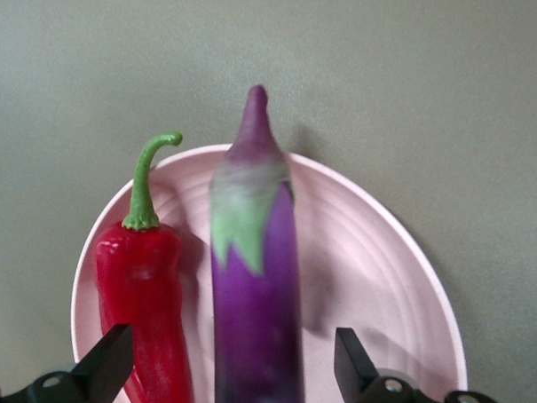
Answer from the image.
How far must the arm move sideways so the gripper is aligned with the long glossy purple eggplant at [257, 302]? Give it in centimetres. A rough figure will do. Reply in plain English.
The TCP must translate sideways to align with the long glossy purple eggplant at [257, 302], by 1cm to the right.
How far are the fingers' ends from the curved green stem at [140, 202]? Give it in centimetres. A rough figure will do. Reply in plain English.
From the end effector fingertips to the curved green stem at [140, 202] it is 8cm.
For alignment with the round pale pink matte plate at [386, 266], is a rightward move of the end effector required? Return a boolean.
True
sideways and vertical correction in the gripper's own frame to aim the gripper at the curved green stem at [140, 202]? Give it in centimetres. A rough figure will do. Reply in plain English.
The sideways and vertical offset from the gripper's axis to the curved green stem at [140, 202] is 5cm to the left and 7cm up.
